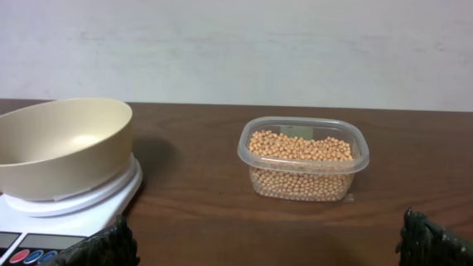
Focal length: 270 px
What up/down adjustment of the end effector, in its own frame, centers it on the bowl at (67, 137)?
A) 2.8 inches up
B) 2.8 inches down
B
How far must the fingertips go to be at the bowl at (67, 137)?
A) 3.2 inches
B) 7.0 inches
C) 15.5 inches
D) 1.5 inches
C
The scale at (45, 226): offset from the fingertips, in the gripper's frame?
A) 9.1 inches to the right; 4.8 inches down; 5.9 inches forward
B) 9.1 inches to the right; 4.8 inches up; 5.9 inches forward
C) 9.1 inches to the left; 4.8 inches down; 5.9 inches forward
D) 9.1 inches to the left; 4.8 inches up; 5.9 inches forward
C
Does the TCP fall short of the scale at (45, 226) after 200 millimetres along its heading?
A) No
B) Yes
A
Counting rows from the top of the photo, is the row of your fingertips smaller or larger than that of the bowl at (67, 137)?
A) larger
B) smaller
A
